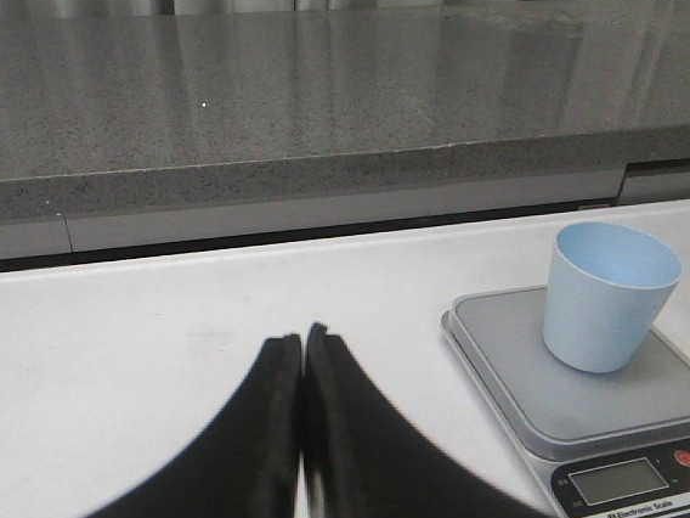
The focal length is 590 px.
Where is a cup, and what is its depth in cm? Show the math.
Position in the image: (623, 269)
Edge pixels: (593, 371), (624, 226)
Apparent span = sqrt((624 - 593)**2 + (371 - 226)**2) = 148 px
Physical span ~ 9.8 cm
Depth = focal length * physical span / apparent span = 590 * 9.8 / 148 = 39.1 cm
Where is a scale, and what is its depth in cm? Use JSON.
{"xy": [601, 439], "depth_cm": 36.5}
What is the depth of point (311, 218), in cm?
61.2
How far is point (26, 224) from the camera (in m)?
0.553
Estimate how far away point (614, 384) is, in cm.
39.9
